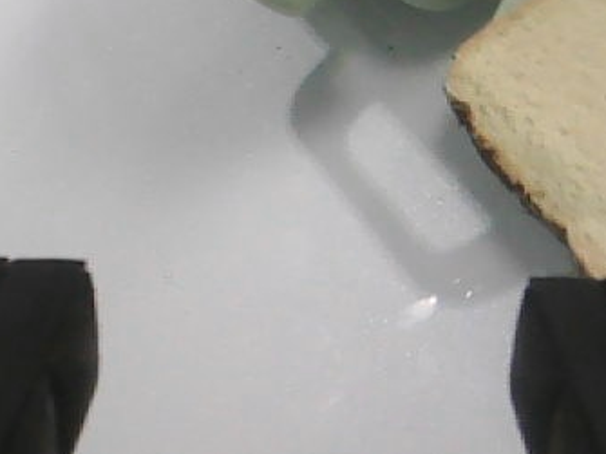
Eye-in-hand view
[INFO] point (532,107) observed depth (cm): 32.5
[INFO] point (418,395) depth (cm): 34.7
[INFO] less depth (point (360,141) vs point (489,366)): point (489,366)
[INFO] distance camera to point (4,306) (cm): 9.9
